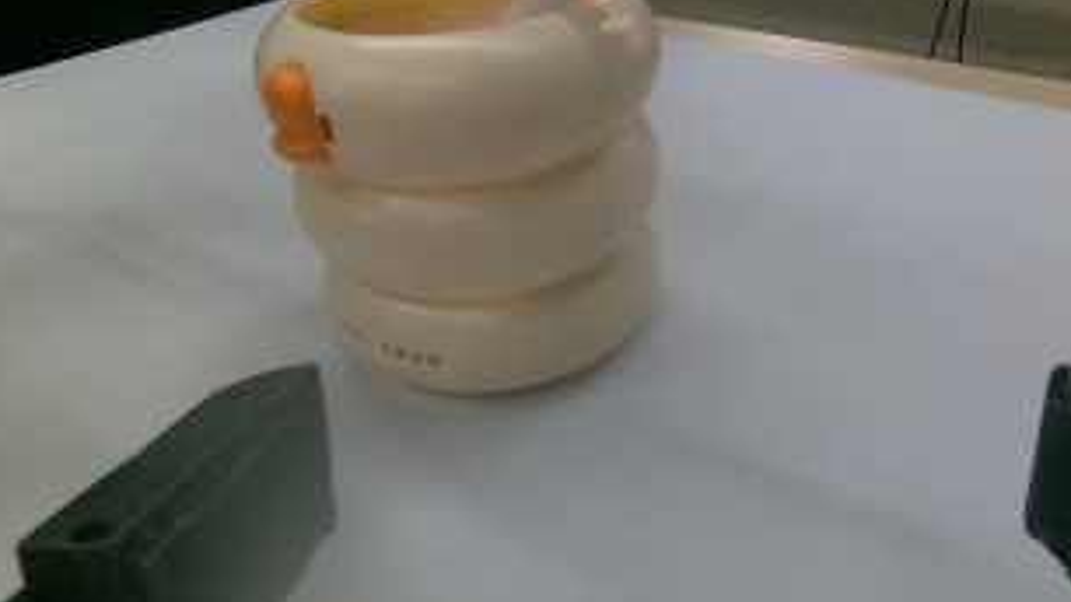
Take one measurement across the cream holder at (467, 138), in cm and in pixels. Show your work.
Physical size ≈ 9.2 cm
Edge pixels: (295, 175), (656, 175)
Size in the image = 656 − 295 = 361 px
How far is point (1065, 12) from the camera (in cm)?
121.5
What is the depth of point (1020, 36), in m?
1.26
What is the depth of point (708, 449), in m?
0.20
